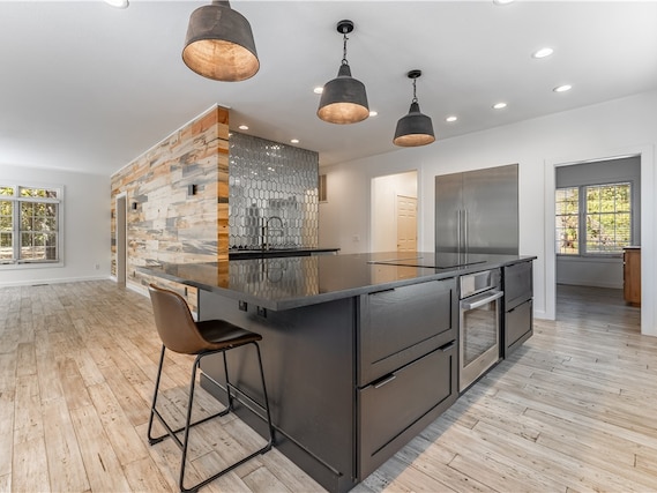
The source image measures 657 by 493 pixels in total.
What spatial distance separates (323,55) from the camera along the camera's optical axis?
8.99 feet

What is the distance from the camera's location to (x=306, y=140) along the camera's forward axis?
5292 millimetres

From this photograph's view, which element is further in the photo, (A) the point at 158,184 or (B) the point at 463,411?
(A) the point at 158,184

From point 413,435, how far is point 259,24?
9.30ft

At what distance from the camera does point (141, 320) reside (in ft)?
13.5

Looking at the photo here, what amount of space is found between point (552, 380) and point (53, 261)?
9555 mm

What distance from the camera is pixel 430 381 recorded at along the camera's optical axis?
1.77 m

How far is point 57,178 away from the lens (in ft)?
23.9

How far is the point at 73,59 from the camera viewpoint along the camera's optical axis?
2.69 metres

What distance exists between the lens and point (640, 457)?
1683 mm

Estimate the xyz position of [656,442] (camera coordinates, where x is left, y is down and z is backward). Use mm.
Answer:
(-1757, 1056, -1805)

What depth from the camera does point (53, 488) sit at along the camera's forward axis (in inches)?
52.7

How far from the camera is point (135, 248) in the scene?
628 centimetres

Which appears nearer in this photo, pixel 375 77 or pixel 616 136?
pixel 375 77

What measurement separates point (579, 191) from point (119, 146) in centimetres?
940

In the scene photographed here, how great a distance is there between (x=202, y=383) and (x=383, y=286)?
1.72 meters

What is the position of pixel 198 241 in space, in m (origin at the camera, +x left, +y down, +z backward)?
(1.73, -0.06, -4.13)

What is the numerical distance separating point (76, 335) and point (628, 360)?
5545 mm

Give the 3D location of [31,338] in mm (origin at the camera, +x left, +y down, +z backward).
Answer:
(3251, 1010, -3338)

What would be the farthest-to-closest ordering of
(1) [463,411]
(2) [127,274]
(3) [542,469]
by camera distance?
(2) [127,274]
(1) [463,411]
(3) [542,469]

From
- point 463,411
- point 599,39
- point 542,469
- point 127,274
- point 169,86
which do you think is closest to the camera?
point 542,469

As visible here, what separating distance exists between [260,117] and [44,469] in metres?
3.91

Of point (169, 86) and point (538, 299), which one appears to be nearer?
point (169, 86)
